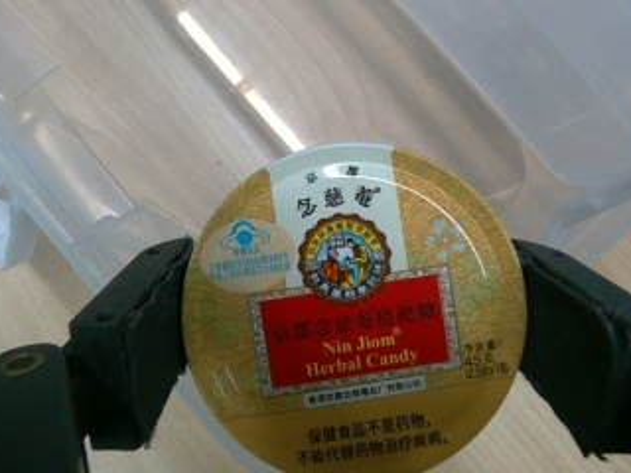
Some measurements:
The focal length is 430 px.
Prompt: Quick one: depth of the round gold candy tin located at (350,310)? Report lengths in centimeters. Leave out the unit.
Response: 7.8

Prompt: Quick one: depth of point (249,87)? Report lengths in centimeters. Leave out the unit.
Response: 22.9

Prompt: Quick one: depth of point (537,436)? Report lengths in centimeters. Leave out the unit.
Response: 21.8

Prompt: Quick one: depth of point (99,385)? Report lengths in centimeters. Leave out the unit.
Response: 6.4

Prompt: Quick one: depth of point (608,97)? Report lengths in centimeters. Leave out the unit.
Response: 23.7

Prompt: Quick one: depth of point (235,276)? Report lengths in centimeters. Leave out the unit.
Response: 7.8

